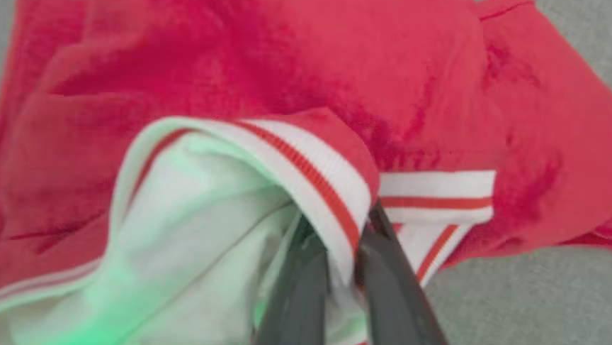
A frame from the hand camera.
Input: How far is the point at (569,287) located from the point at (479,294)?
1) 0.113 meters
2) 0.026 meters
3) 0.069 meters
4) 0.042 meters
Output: 4
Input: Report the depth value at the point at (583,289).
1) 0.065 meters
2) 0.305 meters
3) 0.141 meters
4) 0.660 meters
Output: 3
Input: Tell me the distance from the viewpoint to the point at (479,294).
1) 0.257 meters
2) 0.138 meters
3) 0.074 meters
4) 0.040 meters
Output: 2
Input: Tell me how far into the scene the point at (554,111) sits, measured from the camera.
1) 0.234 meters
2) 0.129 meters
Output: 2
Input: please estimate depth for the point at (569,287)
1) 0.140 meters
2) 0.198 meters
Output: 1
